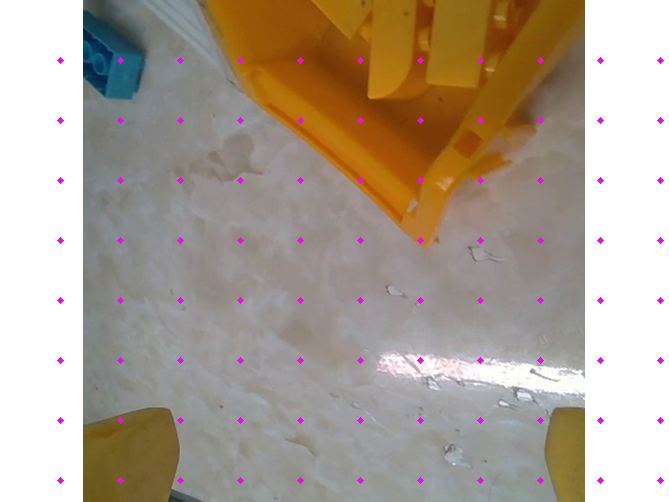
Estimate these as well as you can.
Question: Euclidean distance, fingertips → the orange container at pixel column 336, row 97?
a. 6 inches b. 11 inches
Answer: a.

